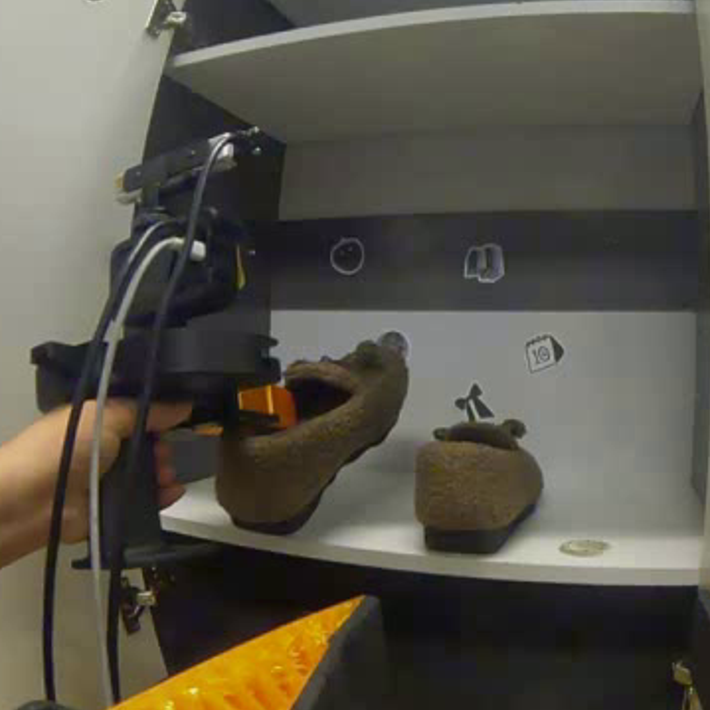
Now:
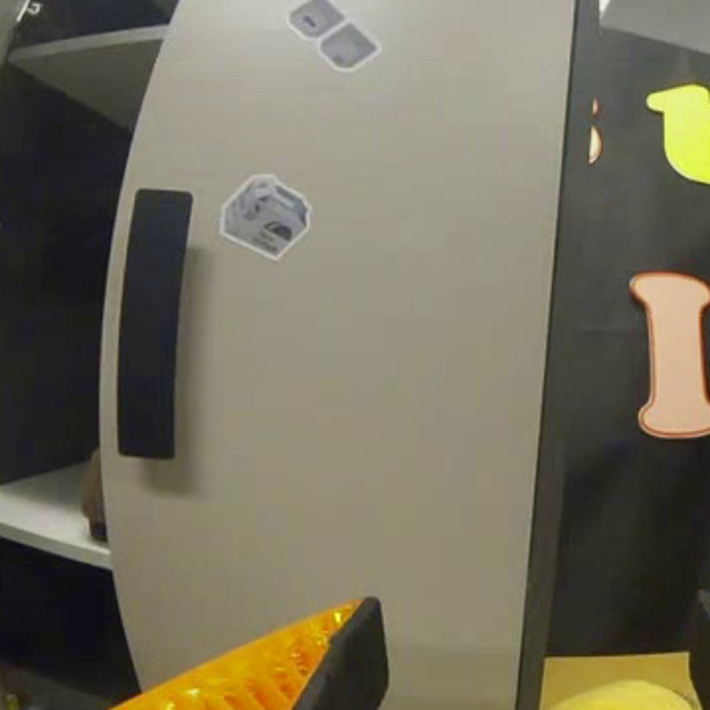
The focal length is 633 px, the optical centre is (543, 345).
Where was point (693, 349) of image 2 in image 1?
out of view
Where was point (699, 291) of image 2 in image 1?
out of view
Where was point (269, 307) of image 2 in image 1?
moved
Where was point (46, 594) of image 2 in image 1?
[215, 594]
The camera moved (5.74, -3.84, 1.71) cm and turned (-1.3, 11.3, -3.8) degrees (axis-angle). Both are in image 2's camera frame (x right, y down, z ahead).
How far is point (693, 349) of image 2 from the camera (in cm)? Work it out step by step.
Same point in image 1: out of view, so can't triangulate
Estimated depth ≈ 100.2 cm
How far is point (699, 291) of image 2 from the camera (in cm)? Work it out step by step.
Same point in image 1: out of view, so can't triangulate
Estimated depth ≈ 101.8 cm
